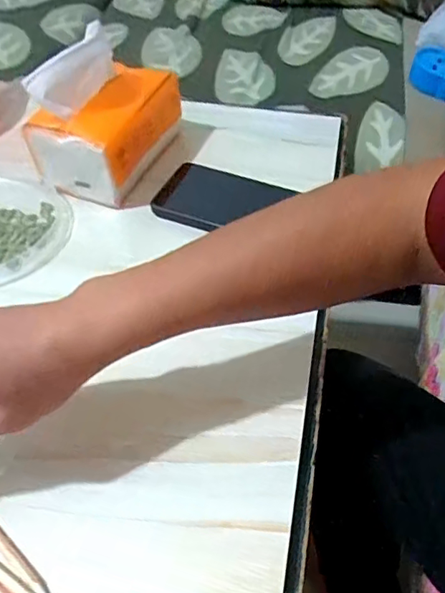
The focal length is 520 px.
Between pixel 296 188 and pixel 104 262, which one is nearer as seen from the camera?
pixel 104 262

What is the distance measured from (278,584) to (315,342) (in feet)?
0.631

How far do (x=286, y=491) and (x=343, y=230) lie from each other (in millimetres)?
172

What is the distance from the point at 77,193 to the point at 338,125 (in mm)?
298

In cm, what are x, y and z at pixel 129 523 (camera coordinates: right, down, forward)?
(-5.8, 14.7, 32.7)

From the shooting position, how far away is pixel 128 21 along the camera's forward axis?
1.206 metres

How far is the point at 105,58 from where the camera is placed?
0.520 m

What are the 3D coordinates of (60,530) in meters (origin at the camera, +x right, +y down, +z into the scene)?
(-0.100, 0.150, 0.327)

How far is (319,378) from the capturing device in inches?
15.86

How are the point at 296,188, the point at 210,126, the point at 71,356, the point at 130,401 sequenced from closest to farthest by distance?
the point at 71,356 → the point at 130,401 → the point at 296,188 → the point at 210,126

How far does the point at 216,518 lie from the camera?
323 millimetres

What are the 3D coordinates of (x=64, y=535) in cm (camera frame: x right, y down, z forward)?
(-9.8, 15.2, 32.5)

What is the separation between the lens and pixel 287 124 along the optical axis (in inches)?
25.01

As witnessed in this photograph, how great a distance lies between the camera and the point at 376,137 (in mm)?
899

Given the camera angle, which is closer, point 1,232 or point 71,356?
point 71,356

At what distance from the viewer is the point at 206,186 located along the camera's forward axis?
569 mm

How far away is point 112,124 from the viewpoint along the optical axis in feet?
1.690

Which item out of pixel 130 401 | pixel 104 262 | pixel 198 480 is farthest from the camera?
pixel 104 262

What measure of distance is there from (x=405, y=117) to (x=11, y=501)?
86.5cm

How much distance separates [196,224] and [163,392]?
18.6 cm

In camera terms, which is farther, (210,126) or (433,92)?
(433,92)

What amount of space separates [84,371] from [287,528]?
158 millimetres

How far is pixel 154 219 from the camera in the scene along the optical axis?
1.726 feet
